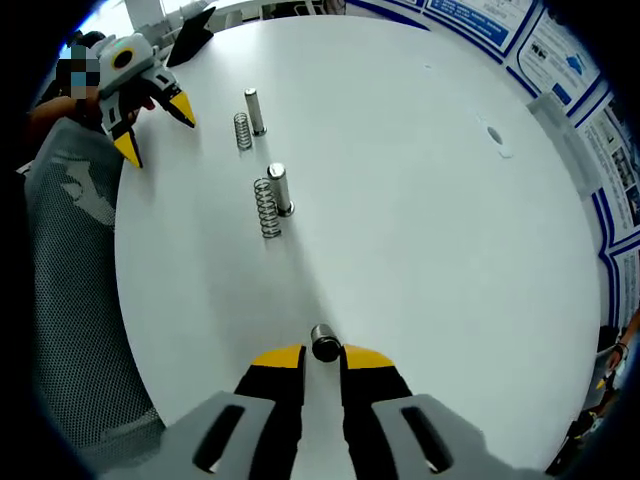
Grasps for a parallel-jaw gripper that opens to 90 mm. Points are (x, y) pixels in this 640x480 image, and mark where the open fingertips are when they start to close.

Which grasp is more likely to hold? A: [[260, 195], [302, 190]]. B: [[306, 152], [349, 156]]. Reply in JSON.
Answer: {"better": "A", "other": "misses"}

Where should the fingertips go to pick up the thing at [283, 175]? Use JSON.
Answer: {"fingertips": [[256, 191], [308, 196]]}

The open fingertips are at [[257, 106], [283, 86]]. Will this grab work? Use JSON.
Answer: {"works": false, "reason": "finger_hits_object"}

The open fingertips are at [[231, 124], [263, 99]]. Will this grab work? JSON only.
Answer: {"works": true}

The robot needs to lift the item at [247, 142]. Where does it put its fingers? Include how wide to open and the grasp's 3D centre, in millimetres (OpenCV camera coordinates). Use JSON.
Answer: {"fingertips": [[229, 127], [271, 99]], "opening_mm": 56, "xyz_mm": [-73, -135, 172]}

